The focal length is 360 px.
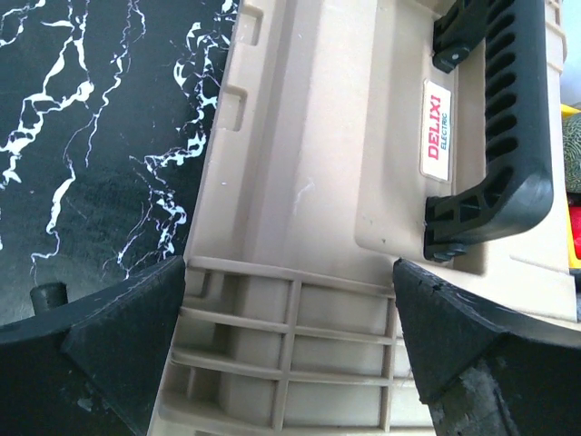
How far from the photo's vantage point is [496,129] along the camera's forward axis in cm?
14.7

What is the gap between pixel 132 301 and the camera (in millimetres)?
100

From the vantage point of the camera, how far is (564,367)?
0.183 feet

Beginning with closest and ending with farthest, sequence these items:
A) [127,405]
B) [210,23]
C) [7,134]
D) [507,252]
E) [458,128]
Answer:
[127,405] < [507,252] < [458,128] < [7,134] < [210,23]

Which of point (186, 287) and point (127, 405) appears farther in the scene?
point (186, 287)

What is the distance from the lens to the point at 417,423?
0.150m

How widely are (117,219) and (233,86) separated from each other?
0.206 metres

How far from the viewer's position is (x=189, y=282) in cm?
14.3

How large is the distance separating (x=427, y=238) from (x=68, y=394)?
16.1 cm

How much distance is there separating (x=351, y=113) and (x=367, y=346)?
101 mm

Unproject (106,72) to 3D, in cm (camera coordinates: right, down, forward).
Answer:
(-17.2, -13.9, 32.6)

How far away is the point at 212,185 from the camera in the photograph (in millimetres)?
151

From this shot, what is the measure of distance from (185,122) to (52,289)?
0.188m

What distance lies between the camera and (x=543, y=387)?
2.38 inches

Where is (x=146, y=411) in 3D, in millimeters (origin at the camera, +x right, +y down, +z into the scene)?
(-46, 60, 111)

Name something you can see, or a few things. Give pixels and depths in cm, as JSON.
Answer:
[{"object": "handle", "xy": [504, 137], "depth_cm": 13.9}, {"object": "ribbed lid", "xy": [309, 182], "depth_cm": 14.4}]

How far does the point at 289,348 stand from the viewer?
5.19 inches

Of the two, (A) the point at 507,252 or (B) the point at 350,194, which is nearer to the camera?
(B) the point at 350,194
